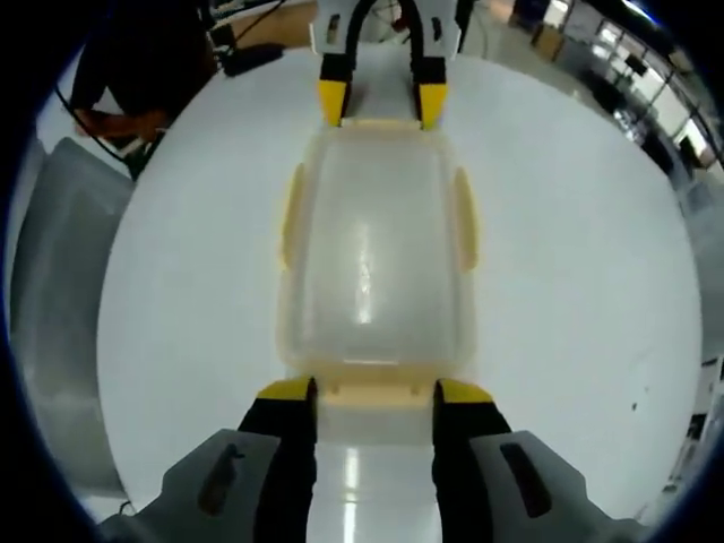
Q1. At what distance from the camera does the spot at pixel (241, 87) appear?
A1. 20.9cm

Q2. What's the distance between the spot at pixel (503, 382) and the spot at pixel (174, 361)?
A2. 22.3cm

Q3. How do the spot at pixel (381, 82) and the spot at pixel (503, 382) compare, which is closer to the camera?
A3. The spot at pixel (503, 382)

Q4. What's the camera depth reading for the spot at pixel (353, 109)?
A4. 18.2cm

Q5. distance from camera to the spot at pixel (174, 361)?
A5. 12.1cm

Q6. What's the 3D distance the spot at pixel (353, 109) to the spot at pixel (381, 82)?
A6. 6.5cm

